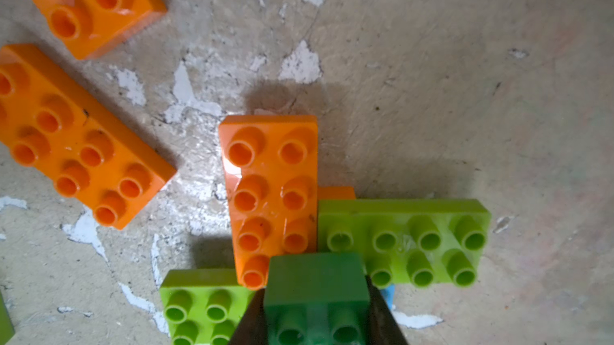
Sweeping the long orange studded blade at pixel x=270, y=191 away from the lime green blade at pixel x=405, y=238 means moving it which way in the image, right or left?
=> left
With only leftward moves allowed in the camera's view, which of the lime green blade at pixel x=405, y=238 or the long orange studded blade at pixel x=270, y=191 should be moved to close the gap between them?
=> the lime green blade
